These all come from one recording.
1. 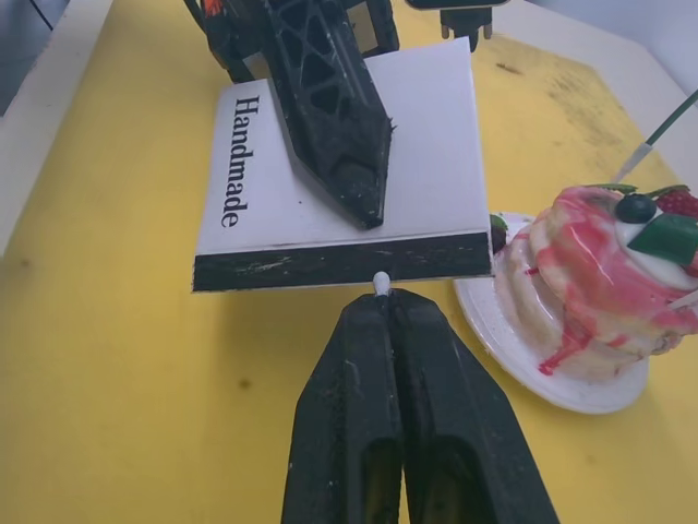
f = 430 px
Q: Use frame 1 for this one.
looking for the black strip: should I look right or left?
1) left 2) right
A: 2
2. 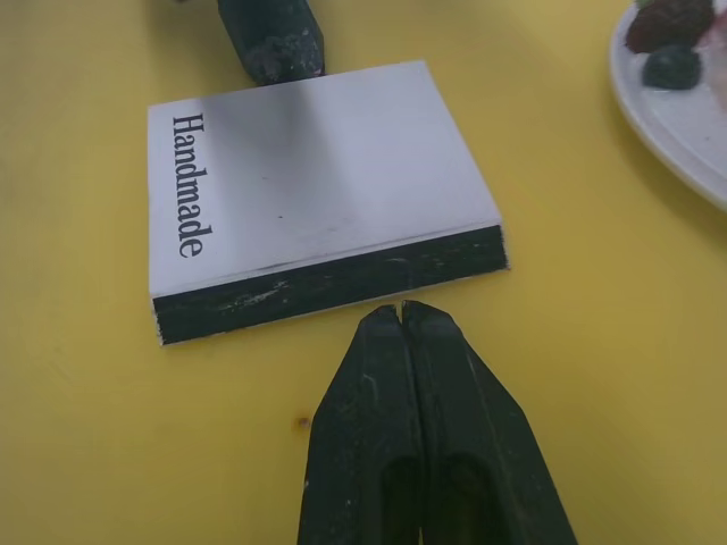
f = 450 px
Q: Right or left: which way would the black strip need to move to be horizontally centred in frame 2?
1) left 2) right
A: 2
